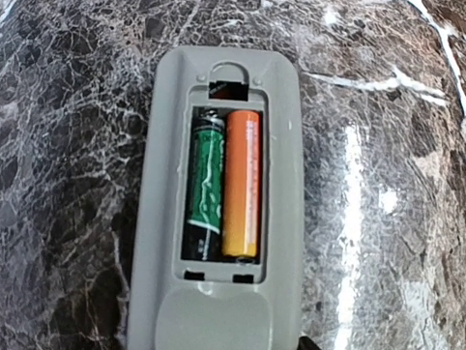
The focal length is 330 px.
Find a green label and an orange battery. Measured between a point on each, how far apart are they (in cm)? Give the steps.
Green label: pixel (209, 140), depth ≈ 9.5 cm
Orange battery: pixel (243, 158), depth ≈ 9.3 cm
Offset in the image plane ≈ 1.1 cm
Depth offset = 9.5 − 9.3 = 0.2 cm
Straight-line distance = √(offset in the image plane² + depth offset²) = √(1.1² + 0.2²) = 1.1 cm
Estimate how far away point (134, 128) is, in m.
0.119
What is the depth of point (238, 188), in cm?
9.0
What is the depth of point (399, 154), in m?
0.113
